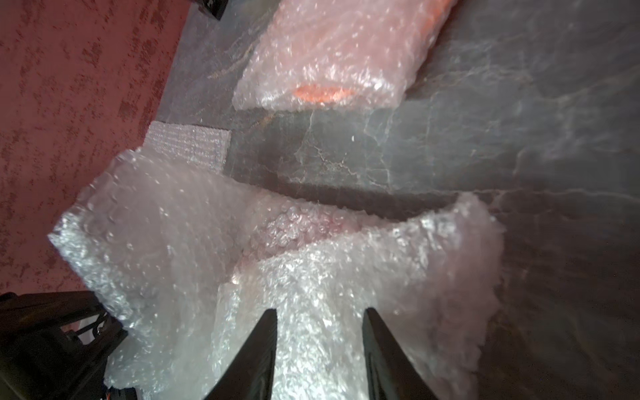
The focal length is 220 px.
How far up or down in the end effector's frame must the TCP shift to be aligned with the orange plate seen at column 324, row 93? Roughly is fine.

0.08 metres up

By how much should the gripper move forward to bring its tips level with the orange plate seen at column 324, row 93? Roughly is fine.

0.10 metres

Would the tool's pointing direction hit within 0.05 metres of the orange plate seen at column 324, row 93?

nope

